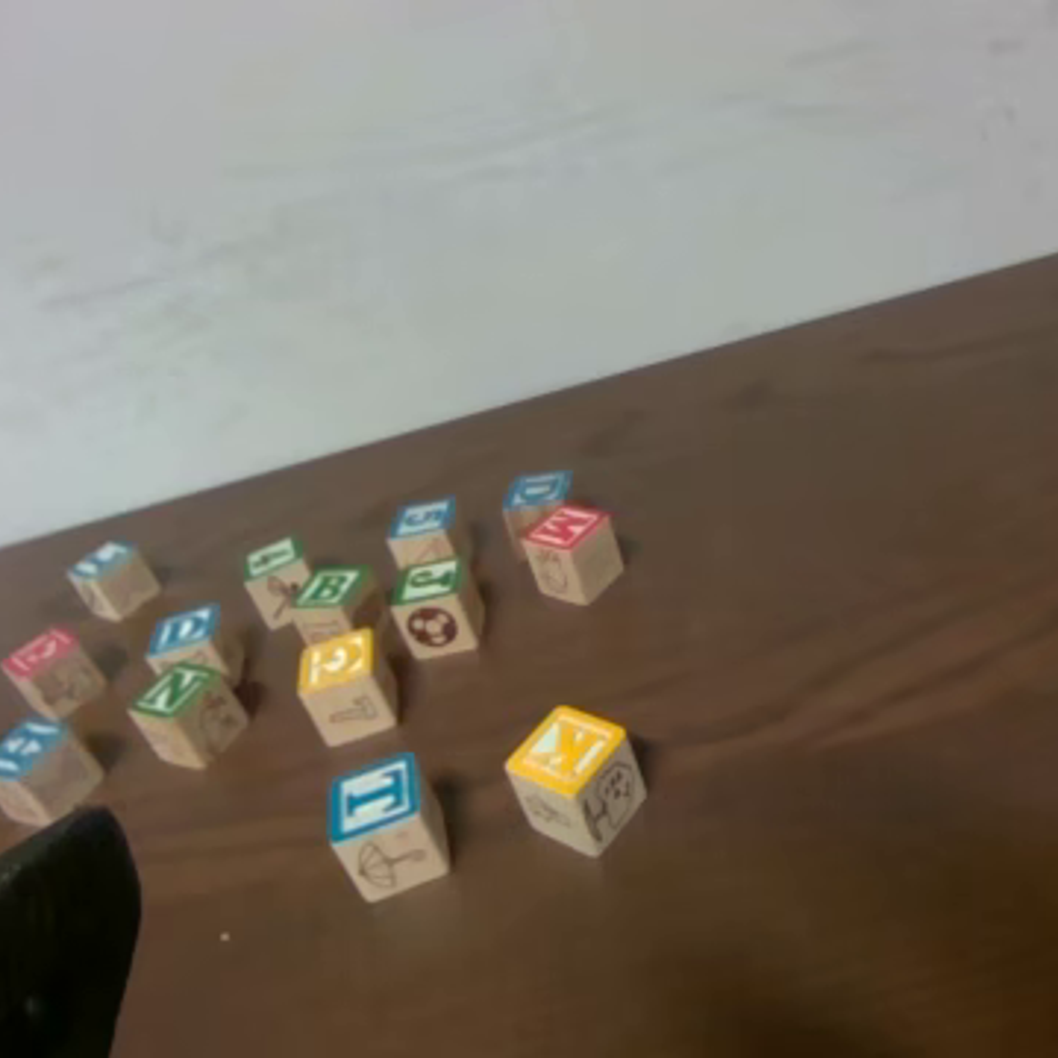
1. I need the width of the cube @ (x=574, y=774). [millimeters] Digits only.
41
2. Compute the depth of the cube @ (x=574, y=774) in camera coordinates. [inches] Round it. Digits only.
12
